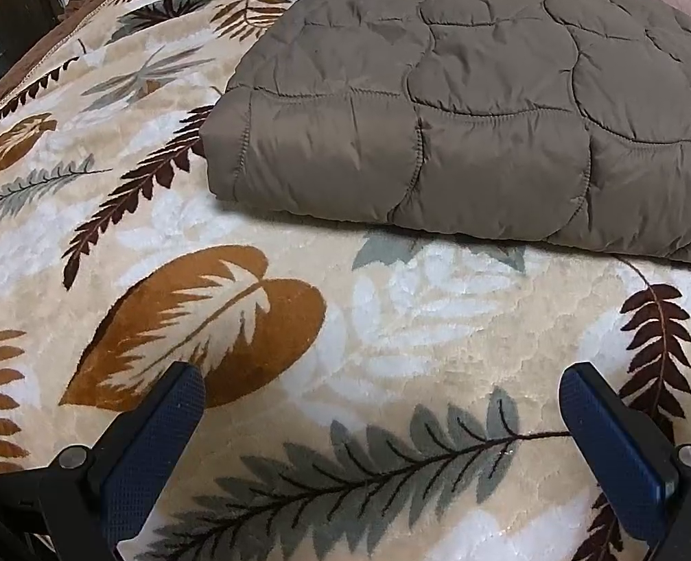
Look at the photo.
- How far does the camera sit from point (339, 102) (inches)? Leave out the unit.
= 8.7
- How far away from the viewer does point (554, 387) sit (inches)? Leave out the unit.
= 8.3
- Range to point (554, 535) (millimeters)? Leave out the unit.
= 166
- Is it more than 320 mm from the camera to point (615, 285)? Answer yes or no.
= No
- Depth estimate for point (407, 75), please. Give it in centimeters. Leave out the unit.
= 22.5
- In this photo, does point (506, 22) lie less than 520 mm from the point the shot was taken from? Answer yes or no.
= Yes
